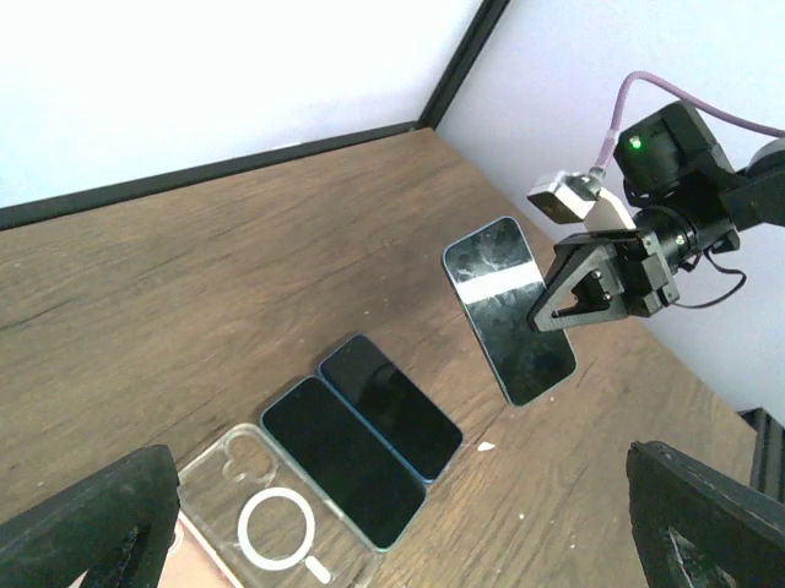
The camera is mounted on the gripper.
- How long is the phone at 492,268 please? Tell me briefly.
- Lengthwise, the phone at 492,268 comes in at around 0.141m.
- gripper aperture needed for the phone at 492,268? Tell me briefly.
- The real width of the phone at 492,268 is roughly 0.056m.
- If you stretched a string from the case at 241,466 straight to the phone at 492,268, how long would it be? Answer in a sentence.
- In the real scene, the case at 241,466 and the phone at 492,268 are separated by 0.244m, point to point.
